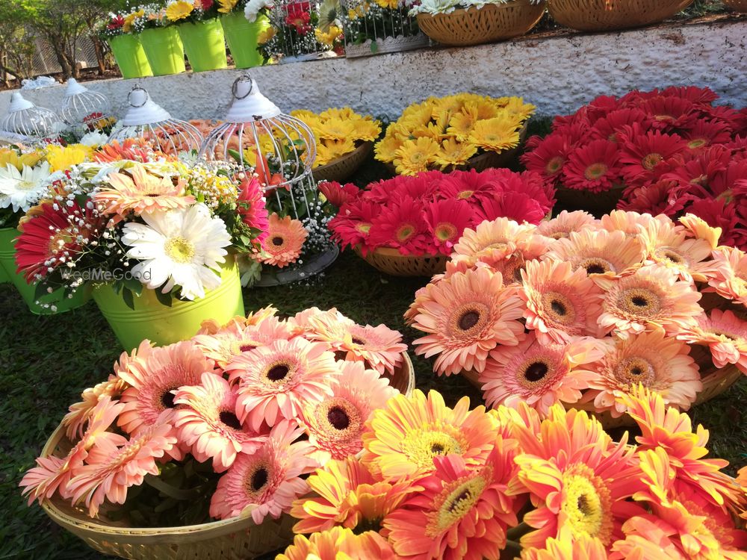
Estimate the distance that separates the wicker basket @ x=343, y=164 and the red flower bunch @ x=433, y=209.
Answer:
51.3 centimetres
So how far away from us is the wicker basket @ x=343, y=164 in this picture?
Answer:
The depth is 153.3 centimetres.
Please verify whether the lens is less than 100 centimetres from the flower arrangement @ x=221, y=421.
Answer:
Yes
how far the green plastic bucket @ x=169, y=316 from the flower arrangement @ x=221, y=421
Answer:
approx 29.4 centimetres
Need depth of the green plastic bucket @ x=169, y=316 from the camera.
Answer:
I'd say 95.6 centimetres.
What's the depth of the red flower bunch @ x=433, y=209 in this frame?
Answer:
It's roughly 107.0 centimetres from the lens.
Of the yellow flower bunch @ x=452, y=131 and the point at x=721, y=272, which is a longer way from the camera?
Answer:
The yellow flower bunch @ x=452, y=131, I'd say.
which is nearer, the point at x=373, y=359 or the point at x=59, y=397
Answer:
The point at x=373, y=359 is closest.
